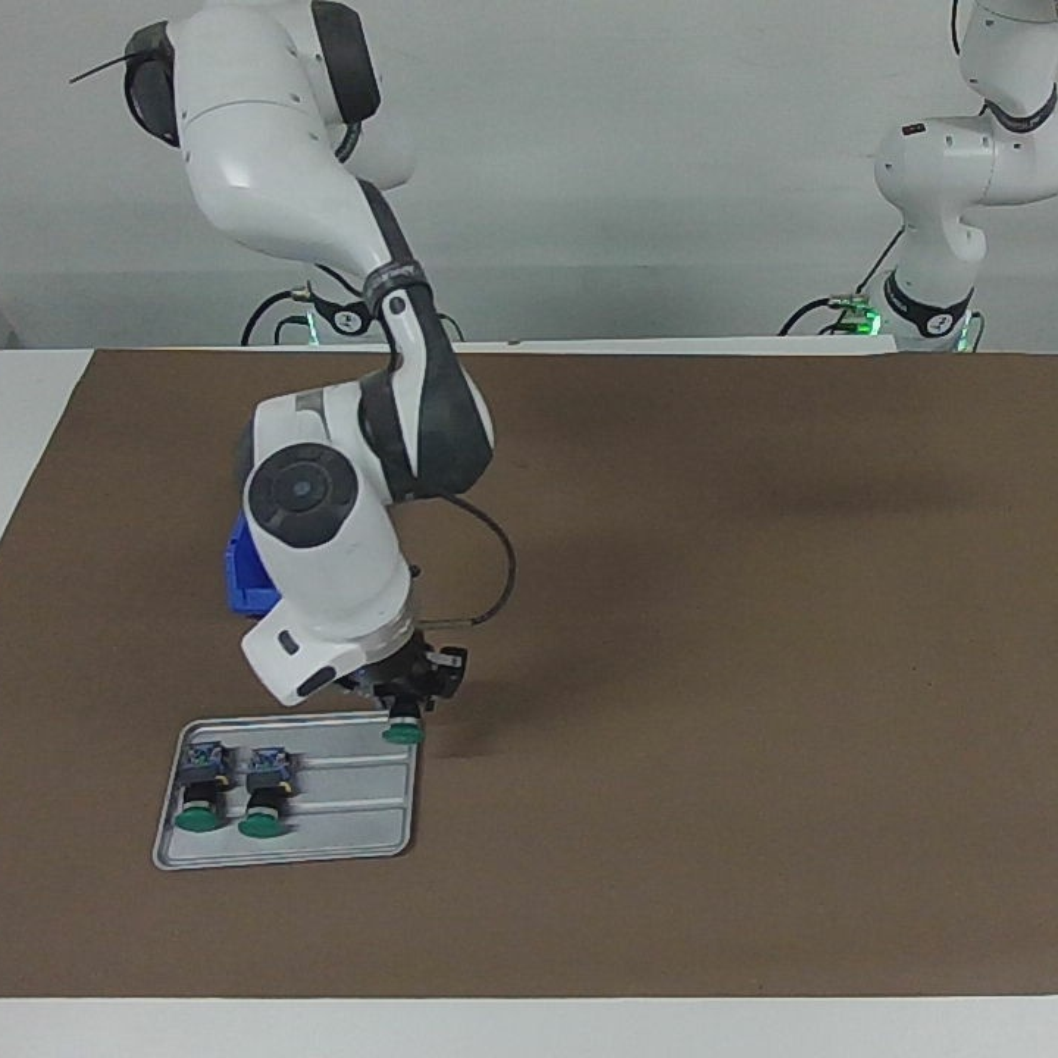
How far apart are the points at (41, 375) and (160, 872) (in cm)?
72.6
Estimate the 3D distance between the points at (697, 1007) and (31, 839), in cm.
63.5
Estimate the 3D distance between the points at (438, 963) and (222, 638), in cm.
41.9
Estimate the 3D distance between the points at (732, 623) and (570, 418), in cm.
35.8
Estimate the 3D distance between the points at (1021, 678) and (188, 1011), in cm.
85.3
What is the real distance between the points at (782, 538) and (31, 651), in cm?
83.2
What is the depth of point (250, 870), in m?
0.84
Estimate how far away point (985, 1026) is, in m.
0.77
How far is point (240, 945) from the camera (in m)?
0.80
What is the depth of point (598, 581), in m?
1.03
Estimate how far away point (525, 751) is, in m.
0.91
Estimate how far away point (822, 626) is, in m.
1.00
